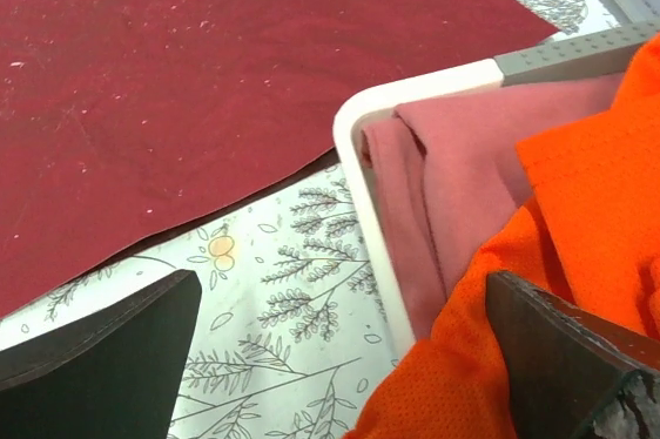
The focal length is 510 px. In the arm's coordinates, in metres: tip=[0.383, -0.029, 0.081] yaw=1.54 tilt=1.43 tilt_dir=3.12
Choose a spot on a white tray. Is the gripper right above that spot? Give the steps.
White tray: pixel (365, 116)
Spot straight below the gripper: (356, 360)
Error right in the picture ~ 0.009 m
Error up in the picture ~ 0.063 m
Picture right, in the arm's axes = (cos(yaw), sin(yaw)) = (cos(1.54), sin(1.54)) = (0.031, 1.000)
Picture up, in the arm's axes = (-sin(yaw), cos(yaw)) = (-1.000, 0.031)
Move = error right * picture right + error up * picture up = 0.009 * (0.031, 1.000) + 0.063 * (-1.000, 0.031) = (-0.063, 0.011) m
Goal = tip + move = (0.383, -0.029) + (-0.063, 0.011) = (0.320, -0.018) m
Length of the move = sqrt((-0.063)**2 + 0.011**2) = 0.064 m
Lined up (within 0.02 m)? 0.064 >= 0.02, so no
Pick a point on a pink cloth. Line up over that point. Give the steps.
Pink cloth: pixel (475, 168)
Spot straight below the gripper: (356, 360)
Error right in the picture ~ 0.044 m
Error up in the picture ~ 0.037 m
Picture right, in the arm's axes = (cos(yaw), sin(yaw)) = (cos(1.54), sin(1.54)) = (0.031, 1.000)
Picture up, in the arm's axes = (-sin(yaw), cos(yaw)) = (-1.000, 0.031)
Move = error right * picture right + error up * picture up = 0.044 * (0.031, 1.000) + 0.037 * (-1.000, 0.031) = (-0.036, 0.045) m
Goal = tip + move = (0.383, -0.029) + (-0.036, 0.045) = (0.347, 0.016) m
Length of the move = sqrt((-0.036)**2 + 0.045**2) = 0.058 m
Lined up before moving (within 0.02 m)? 0.058 >= 0.02, so no
